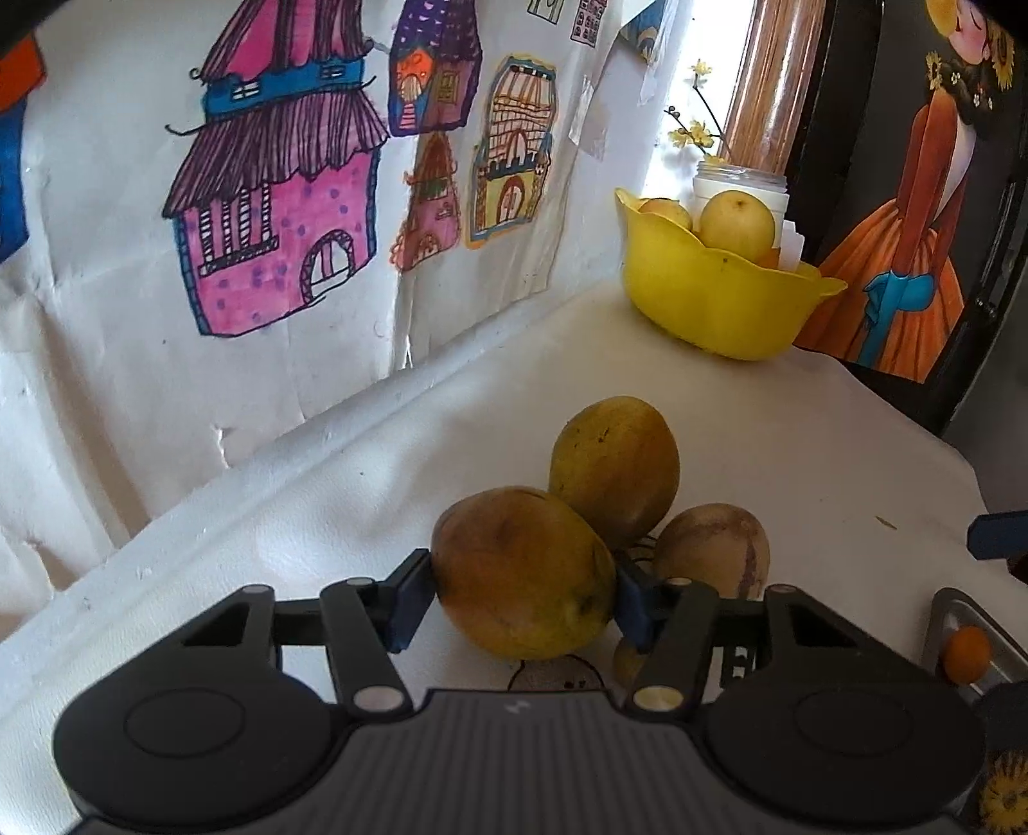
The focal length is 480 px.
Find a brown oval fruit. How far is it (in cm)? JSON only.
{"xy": [522, 572], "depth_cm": 11.6}
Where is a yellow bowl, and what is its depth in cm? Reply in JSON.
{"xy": [737, 308], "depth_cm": 32.2}
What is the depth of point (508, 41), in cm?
16.0
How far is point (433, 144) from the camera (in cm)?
15.9
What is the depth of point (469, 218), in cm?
20.6
